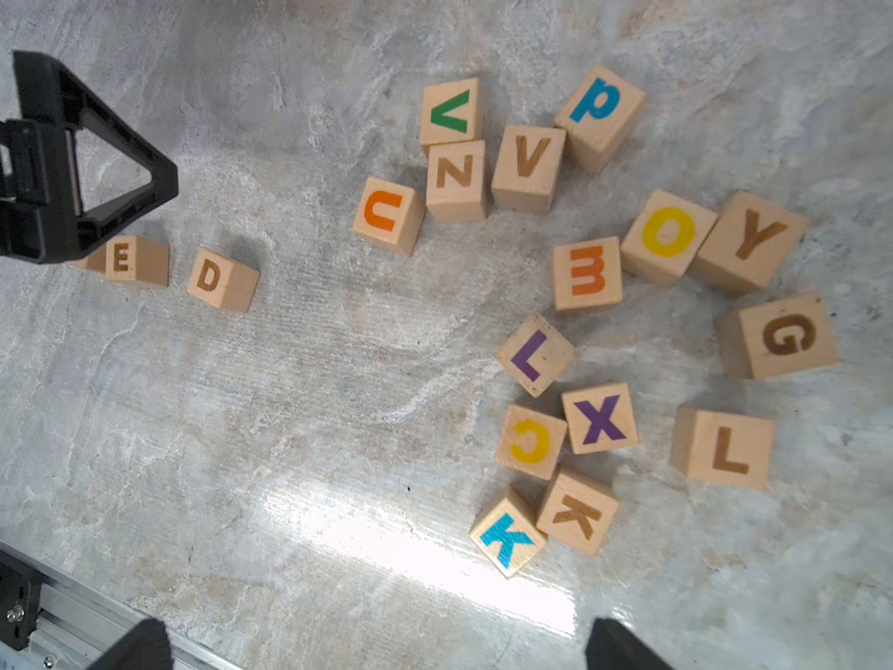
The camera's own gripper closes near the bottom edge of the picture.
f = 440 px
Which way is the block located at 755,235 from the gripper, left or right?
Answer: Right, judging by the image.
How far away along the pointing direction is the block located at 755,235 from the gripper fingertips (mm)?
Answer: That'd be 138 mm.
